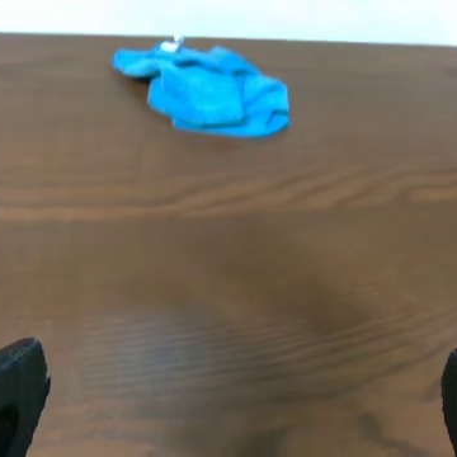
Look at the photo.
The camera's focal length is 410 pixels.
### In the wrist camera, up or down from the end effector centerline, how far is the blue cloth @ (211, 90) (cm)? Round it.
Up: 2 centimeters.

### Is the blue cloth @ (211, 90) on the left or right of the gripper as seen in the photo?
Left.

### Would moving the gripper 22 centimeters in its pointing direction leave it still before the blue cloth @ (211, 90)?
Yep.

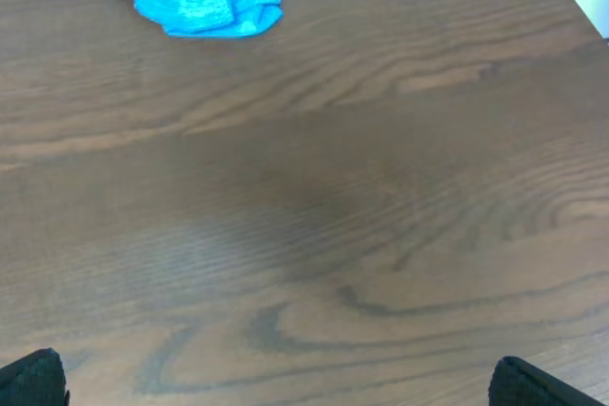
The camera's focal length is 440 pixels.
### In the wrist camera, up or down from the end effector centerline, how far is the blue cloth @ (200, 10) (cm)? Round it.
Up: 9 centimeters.

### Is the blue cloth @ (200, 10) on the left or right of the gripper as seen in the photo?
Left.

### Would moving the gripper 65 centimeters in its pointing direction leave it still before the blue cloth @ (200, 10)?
Nope.

